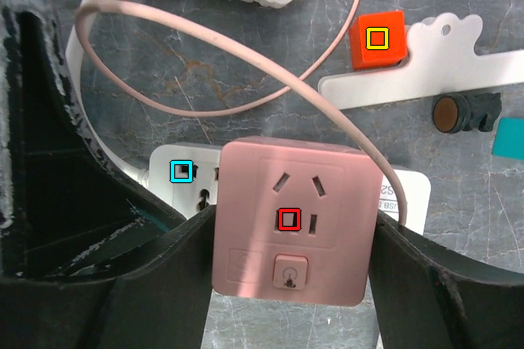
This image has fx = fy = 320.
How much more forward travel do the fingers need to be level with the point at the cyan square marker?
approximately 1.2 in
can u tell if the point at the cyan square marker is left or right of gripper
left
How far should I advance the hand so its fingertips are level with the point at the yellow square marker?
approximately 3.4 in
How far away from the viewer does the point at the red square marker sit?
approximately 4.5 in
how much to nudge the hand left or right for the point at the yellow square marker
1.9 in right
